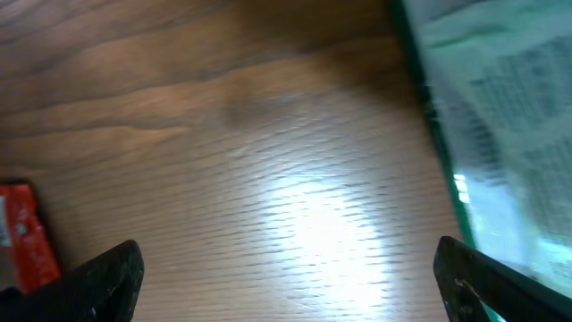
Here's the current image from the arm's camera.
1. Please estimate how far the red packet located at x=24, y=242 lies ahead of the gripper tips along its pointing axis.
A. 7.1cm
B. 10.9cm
A
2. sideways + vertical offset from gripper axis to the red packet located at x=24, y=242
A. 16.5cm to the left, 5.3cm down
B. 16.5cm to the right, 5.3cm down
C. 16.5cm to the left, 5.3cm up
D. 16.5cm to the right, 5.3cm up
A
